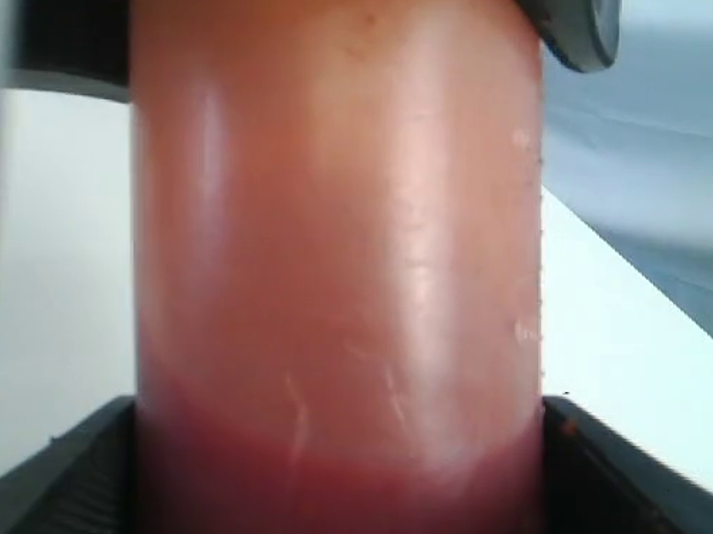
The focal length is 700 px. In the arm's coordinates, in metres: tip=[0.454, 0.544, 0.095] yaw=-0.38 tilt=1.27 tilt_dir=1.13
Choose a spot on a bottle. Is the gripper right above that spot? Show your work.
Bottle: at (334, 324)
Spot straight below the gripper: (335, 477)
Error right in the image: about -0.010 m
Error up in the image: about -0.009 m, ignoring height (the point only appears above the landing spot because of the viewpoint)
Image right, in the arm's axes = (cos(yaw), sin(yaw)) = (cos(-0.38), sin(-0.38)) = (0.929, -0.371)
Image up, in the arm's axes = (-sin(yaw), cos(yaw)) = (0.371, 0.929)
Move = error right * image right + error up * image up = -0.010 * (0.929, -0.371) + (-0.009) * (0.371, 0.929) = (-0.013, -0.005) m
Goal = tip + move = (0.454, 0.544) + (-0.013, -0.005) = (0.441, 0.539) m
Length of the move = sqrt((-0.013)^2 + (-0.005)^2) = 0.014 m
Lined up (within 0.02 m)? 0.014 < 0.02, so yes
